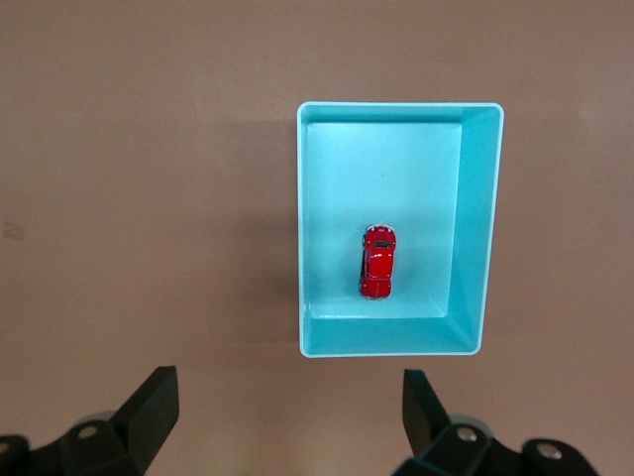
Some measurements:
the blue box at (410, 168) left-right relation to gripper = right
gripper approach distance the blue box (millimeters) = 405
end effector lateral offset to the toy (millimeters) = right: 99
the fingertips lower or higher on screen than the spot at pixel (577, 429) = higher
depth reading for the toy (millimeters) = 540
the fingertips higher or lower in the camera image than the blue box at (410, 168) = lower
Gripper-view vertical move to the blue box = up
